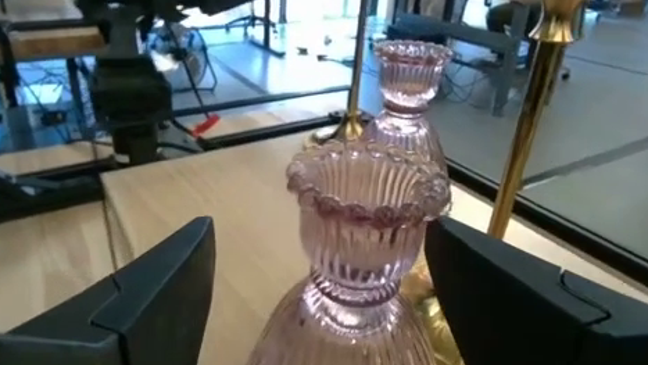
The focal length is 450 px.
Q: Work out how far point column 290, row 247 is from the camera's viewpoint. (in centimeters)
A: 22.7
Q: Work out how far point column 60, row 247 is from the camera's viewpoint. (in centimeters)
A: 43.6
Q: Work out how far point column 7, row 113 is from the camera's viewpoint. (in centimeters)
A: 214.4
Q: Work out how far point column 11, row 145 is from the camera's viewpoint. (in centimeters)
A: 208.1
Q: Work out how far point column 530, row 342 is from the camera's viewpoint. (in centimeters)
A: 7.4
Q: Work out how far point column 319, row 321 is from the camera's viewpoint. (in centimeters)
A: 12.2
